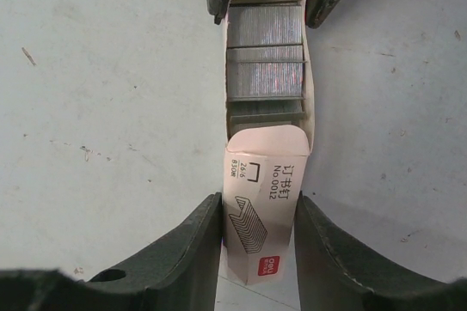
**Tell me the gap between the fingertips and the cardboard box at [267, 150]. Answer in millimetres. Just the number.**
30

